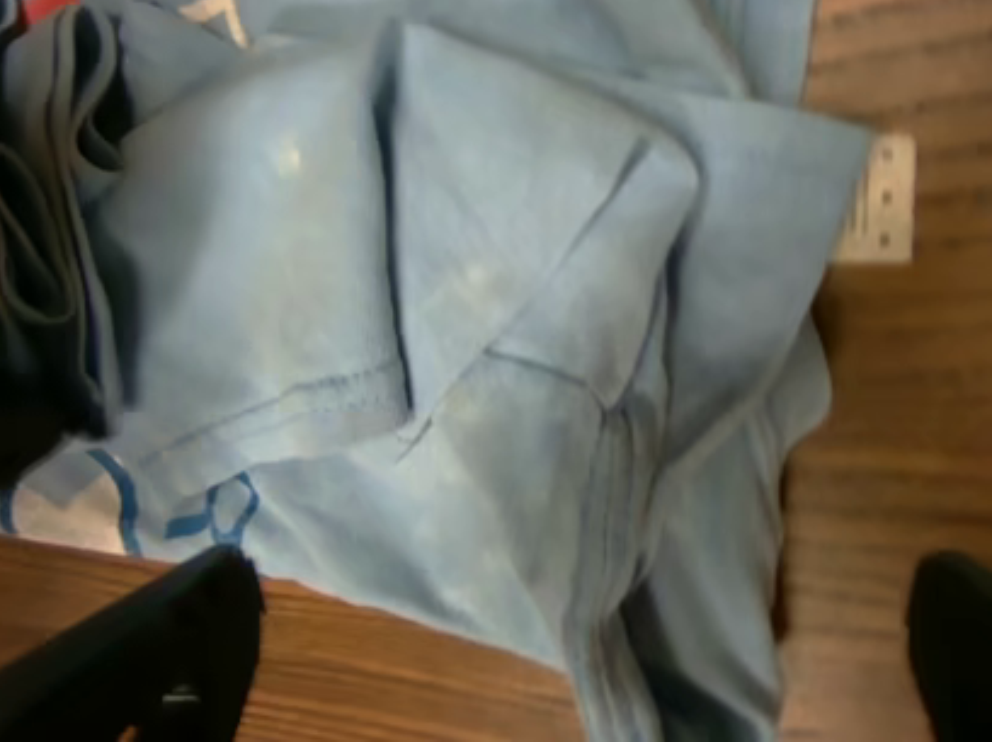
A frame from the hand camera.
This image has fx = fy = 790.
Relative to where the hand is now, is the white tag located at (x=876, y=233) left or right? right
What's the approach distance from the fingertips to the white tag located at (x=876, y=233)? 8.5 centimeters
